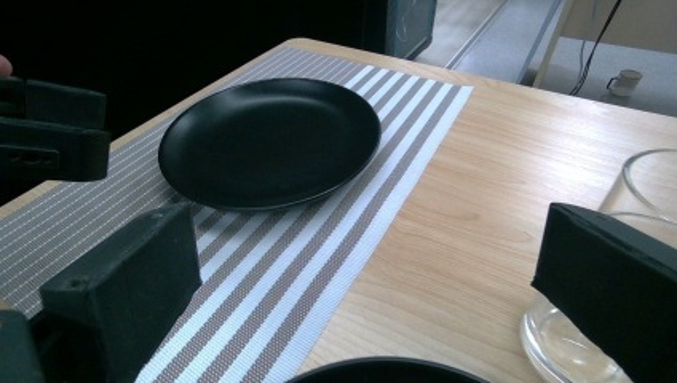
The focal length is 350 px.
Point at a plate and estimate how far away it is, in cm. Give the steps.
Pixel: (269, 144)
Edge pixels: (161, 171), (378, 117)
Apparent span = √((378 - 161)² + (171 - 117)²) = 224 px
Real span ≈ 20.7 cm
Depth = focal length × real span / apparent span = 350 × 20.7 / 224 = 32.3 cm
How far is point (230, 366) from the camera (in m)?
0.211
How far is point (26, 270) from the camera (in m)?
0.267
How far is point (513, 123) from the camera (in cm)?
37.9
